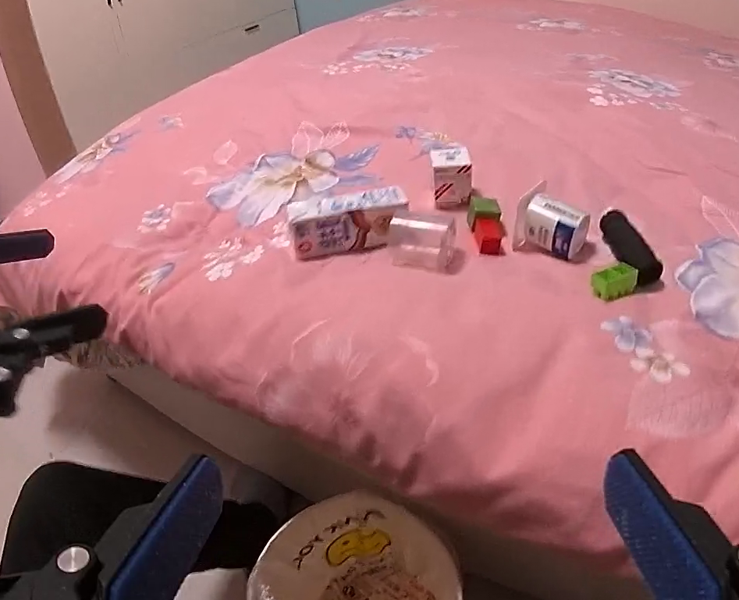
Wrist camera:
Estimate the distance from the camera to the point at <407, 480>. In cm, please.
34.5 cm
Could you check which is nearer to the camera, the point at <642, 166> or the point at <237, 353>?
The point at <237, 353>
Of the point at <687, 266> and the point at <718, 152>, which one is farther from the camera?
The point at <718, 152>
Distance from camera to the point at <674, 61>: does it exceed 200 cm?
No
What's the camera depth reading for the point at <397, 172> (cm)?
61.2 cm
Tell me how far it is between the point at <687, 266> and the point at <397, 172>. In cm, please.
37.3 cm
Estimate, in the real 3D scene, the distance from the point at <642, 166> to the point at <237, 353>. In cm, please.
56.8 cm
How far from the point at <718, 152> is the point at <674, 61> (cm)?
69.5 cm
